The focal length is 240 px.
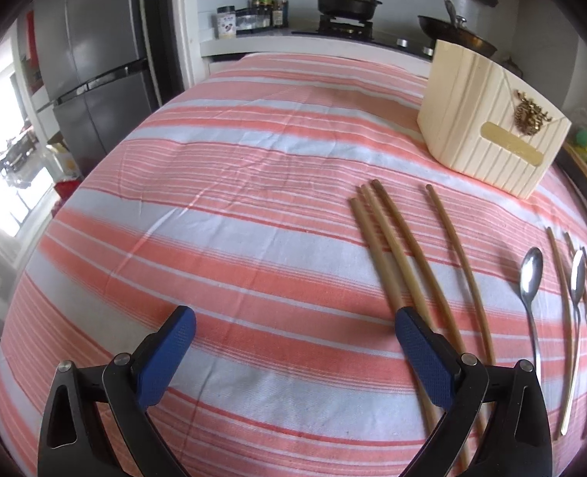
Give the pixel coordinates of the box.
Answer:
(488, 121)

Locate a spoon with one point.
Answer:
(531, 279)

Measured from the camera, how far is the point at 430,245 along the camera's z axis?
140 mm

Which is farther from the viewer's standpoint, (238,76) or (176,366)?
(238,76)

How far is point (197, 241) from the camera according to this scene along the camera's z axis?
138mm

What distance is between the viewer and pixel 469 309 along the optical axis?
11.3 centimetres

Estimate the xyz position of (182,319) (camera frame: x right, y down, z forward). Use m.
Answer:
(-0.050, 0.036, 0.094)

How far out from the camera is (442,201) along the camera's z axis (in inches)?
6.57

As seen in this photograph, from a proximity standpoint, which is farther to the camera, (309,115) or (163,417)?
(309,115)

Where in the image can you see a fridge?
[99, 74]

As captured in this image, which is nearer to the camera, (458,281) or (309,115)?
(458,281)

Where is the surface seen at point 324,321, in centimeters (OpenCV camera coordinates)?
(1.5, 4.1, 11.2)

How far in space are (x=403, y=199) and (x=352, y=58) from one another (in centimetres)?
52.5

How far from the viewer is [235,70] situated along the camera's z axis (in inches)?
14.66

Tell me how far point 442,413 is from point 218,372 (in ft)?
0.381

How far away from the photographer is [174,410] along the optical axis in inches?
3.15

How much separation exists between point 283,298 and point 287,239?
3.7 centimetres

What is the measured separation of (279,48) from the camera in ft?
1.570

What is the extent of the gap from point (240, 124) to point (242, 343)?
20.8 cm

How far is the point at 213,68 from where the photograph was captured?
0.554 m
